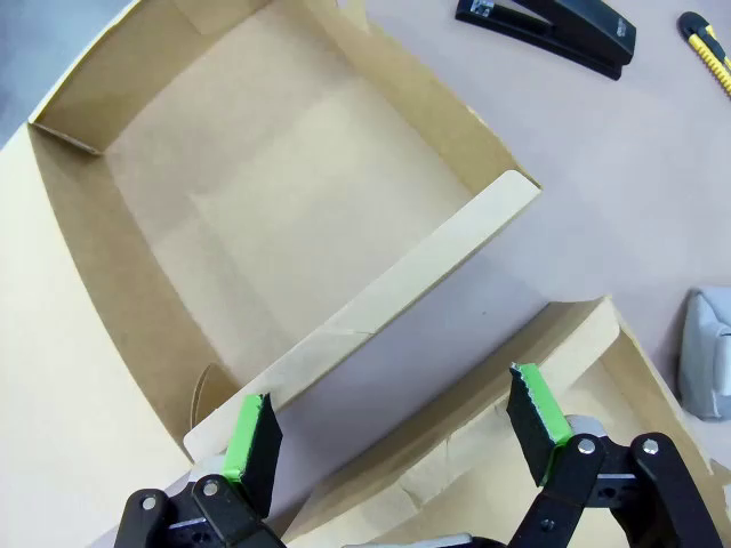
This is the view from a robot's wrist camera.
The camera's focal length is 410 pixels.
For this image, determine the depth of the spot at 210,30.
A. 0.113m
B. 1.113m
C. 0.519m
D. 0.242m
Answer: D. 0.242m
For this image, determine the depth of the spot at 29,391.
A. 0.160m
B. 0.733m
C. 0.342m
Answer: A. 0.160m
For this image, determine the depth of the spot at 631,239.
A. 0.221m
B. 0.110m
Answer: A. 0.221m
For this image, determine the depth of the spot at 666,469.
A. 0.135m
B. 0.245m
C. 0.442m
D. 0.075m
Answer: D. 0.075m
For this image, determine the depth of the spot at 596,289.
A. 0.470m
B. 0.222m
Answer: B. 0.222m
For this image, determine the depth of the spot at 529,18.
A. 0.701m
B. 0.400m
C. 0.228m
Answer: C. 0.228m
